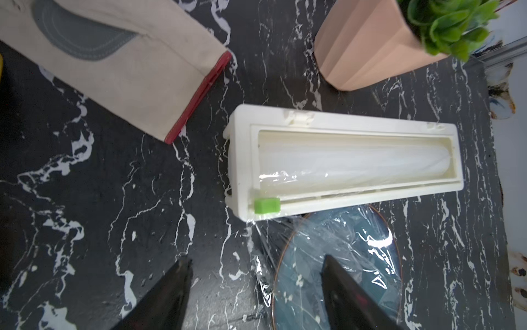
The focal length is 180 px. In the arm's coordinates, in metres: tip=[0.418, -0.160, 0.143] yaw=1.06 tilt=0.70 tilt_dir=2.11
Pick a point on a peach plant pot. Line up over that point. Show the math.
Peach plant pot: pixel (368, 47)
Going straight down, the gripper lands at: (215, 222)
Offset right in the image ≈ 0.148 m
Offset up in the image ≈ 0.180 m
Image right, in the arm's axes = (cos(yaw), sin(yaw)) = (cos(1.06), sin(1.06)) = (0.489, 0.872)
Image up, in the arm's axes = (-sin(yaw), cos(yaw)) = (-0.872, 0.489)
Move = offset right * image right + offset up * image up = 0.148 * (0.489, 0.872) + 0.180 * (-0.872, 0.489) = (-0.085, 0.217) m
Target = tip + move = (0.418, -0.160) + (-0.085, 0.217) = (0.333, 0.057) m
Distance to move = sqrt((-0.085)^2 + 0.217^2) = 0.233 m
Lined up to begin with (within 0.02 m)? 0.233 >= 0.02, so no
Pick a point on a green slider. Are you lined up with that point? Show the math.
Green slider: pixel (266, 205)
Going straight down, the gripper lands at: (215, 222)
Offset right in the image ≈ 0.026 m
Offset up in the image ≈ 0.024 m
Image right, in the arm's axes = (cos(yaw), sin(yaw)) = (cos(1.06), sin(1.06)) = (0.489, 0.872)
Image up, in the arm's axes = (-sin(yaw), cos(yaw)) = (-0.872, 0.489)
Move = offset right * image right + offset up * image up = 0.026 * (0.489, 0.872) + 0.024 * (-0.872, 0.489) = (-0.008, 0.034) m
Target = tip + move = (0.418, -0.160) + (-0.008, 0.034) = (0.410, -0.126) m
Distance to move = sqrt((-0.008)^2 + 0.034^2) = 0.035 m
Lined up (within 0.02 m)? 0.035 >= 0.02, so no
